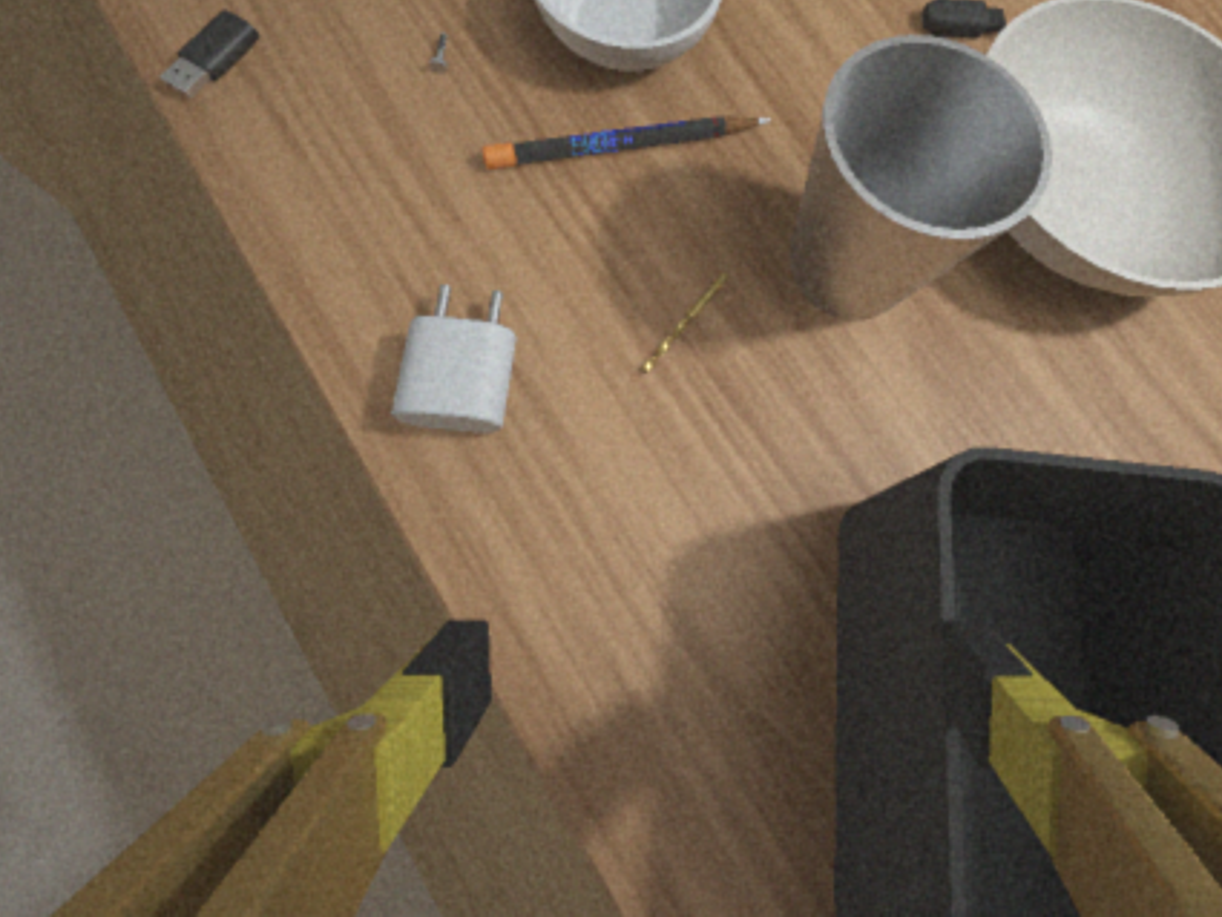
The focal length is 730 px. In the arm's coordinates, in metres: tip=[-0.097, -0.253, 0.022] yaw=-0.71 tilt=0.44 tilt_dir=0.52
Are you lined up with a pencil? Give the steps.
Pencil: pixel (613, 139)
Going straight down, the gripper lands at: (679, 652)
Gap right in the picture ≈ -0.030 m
Gap up in the picture ≈ 0.202 m
Picture right, in the arm's axes = (cos(yaw), sin(yaw)) = (cos(-0.71), sin(-0.71)) = (0.758, -0.652)
Picture up, in the arm's axes = (-sin(yaw), cos(yaw)) = (0.652, 0.758)
Move = gap right * picture right + gap up * picture up = -0.030 * (0.758, -0.652) + 0.202 * (0.652, 0.758) = (0.109, 0.173) m
Target = tip + move = (-0.097, -0.253) + (0.109, 0.173) = (0.012, -0.080) m
Length of the move = sqrt(0.109^2 + 0.173^2) = 0.204 m
Lined up (within 0.02 m)? 0.204 >= 0.02, so no
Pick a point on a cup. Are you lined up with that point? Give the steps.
Cup: pixel (918, 159)
Going straight down, the gripper lands at: (679, 652)
Gap right in the picture ≈ 0.087 m
Gap up in the picture ≈ 0.181 m
Picture right, in the arm's axes = (cos(yaw), sin(yaw)) = (cos(-0.71), sin(-0.71)) = (0.758, -0.652)
Picture up, in the arm's axes = (-sin(yaw), cos(yaw)) = (0.652, 0.758)
Move = gap right * picture right + gap up * picture up = 0.087 * (0.758, -0.652) + 0.181 * (0.652, 0.758) = (0.184, 0.080) m
Target = tip + move = (-0.097, -0.253) + (0.184, 0.080) = (0.087, -0.173) m
Length of the move = sqrt(0.184^2 + 0.080^2) = 0.201 m
Lined up (within 0.02 m)? 0.201 >= 0.02, so no
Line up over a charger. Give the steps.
Charger: pixel (455, 369)
Going straight down, the gripper lands at: (679, 652)
Gap right in the picture ≈ -0.081 m
Gap up in the picture ≈ 0.094 m
Picture right, in the arm's axes = (cos(yaw), sin(yaw)) = (cos(-0.71), sin(-0.71)) = (0.758, -0.652)
Picture up, in the arm's axes = (-sin(yaw), cos(yaw)) = (0.652, 0.758)
Move = gap right * picture right + gap up * picture up = -0.081 * (0.758, -0.652) + 0.094 * (0.652, 0.758) = (0.000, 0.124) m
Target = tip + move = (-0.097, -0.253) + (0.000, 0.124) = (-0.097, -0.129) m
Length of the move = sqrt(0.000^2 + 0.124^2) = 0.124 m
Lined up already (within 0.02 m)? 0.124 >= 0.02, so no
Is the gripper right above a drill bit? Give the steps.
Drill bit: pixel (691, 314)
Going straight down, the gripper lands at: (679, 652)
Gap right in the picture ≈ 0.003 m
Gap up in the picture ≈ 0.127 m
Picture right, in the arm's axes = (cos(yaw), sin(yaw)) = (cos(-0.71), sin(-0.71)) = (0.758, -0.652)
Picture up, in the arm's axes = (-sin(yaw), cos(yaw)) = (0.652, 0.758)
Move = gap right * picture right + gap up * picture up = 0.003 * (0.758, -0.652) + 0.127 * (0.652, 0.758) = (0.085, 0.094) m
Target = tip + move = (-0.097, -0.253) + (0.085, 0.094) = (-0.012, -0.159) m
Length of the move = sqrt(0.085^2 + 0.094^2) = 0.127 m
Lined up (within 0.02 m)? 0.127 >= 0.02, so no
